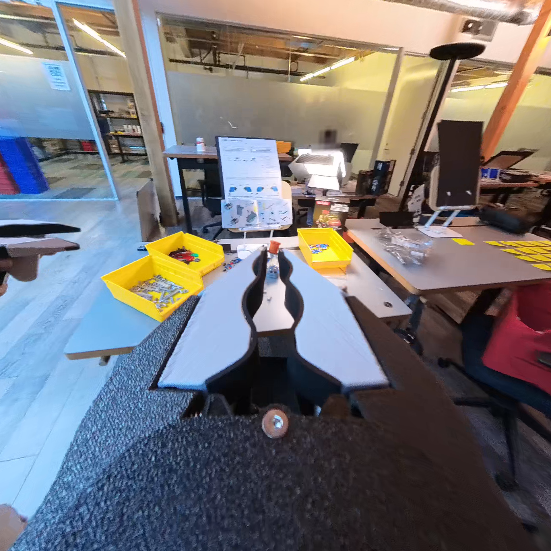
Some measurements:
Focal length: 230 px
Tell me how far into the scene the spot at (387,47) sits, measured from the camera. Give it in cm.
368.8 cm
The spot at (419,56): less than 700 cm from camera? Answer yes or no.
yes
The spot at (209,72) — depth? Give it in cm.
348.2 cm
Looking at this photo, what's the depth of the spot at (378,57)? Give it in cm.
383.7 cm
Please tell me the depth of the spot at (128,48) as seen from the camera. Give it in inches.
88.0 in
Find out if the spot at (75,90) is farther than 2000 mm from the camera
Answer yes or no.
yes
